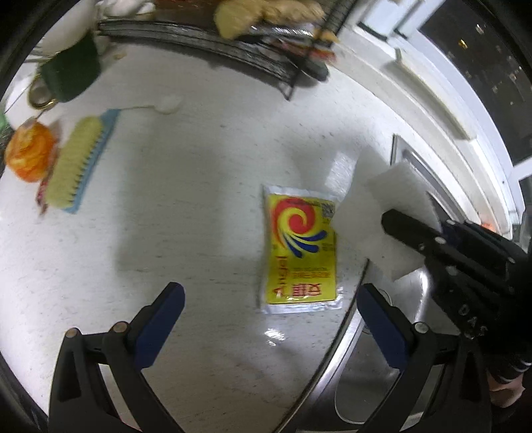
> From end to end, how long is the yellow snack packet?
I'd put the yellow snack packet at 0.094m.
